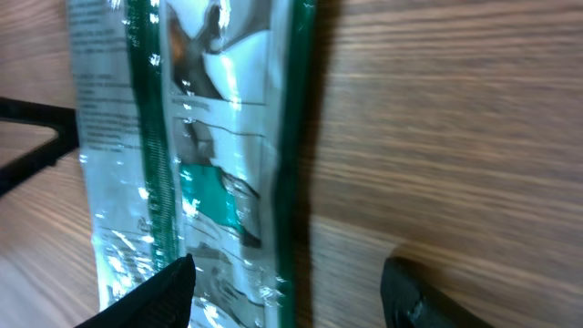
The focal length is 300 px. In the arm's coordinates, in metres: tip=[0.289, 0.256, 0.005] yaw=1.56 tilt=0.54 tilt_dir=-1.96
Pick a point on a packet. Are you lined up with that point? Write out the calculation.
Packet: at (189, 66)
Where the gripper would land: (312, 246)
Gap right in the image ≈ -0.043 m
Gap up in the image ≈ 0.065 m
Image right, in the arm's axes = (cos(yaw), sin(yaw)) = (cos(1.56), sin(1.56)) = (0.011, 1.000)
Image up, in the arm's axes = (-sin(yaw), cos(yaw)) = (-1.000, 0.011)
Move = gap right × image right + gap up × image up = -0.043 × (0.011, 1.000) + 0.065 × (-1.000, 0.011) = (-0.065, -0.042) m
Target = tip + move = (0.289, 0.256) + (-0.065, -0.042) = (0.224, 0.214) m
Distance to move = √((-0.065)² + (-0.042)²) = 0.077 m
Lined up (within 0.02 m)? 0.077 ≥ 0.02, so no
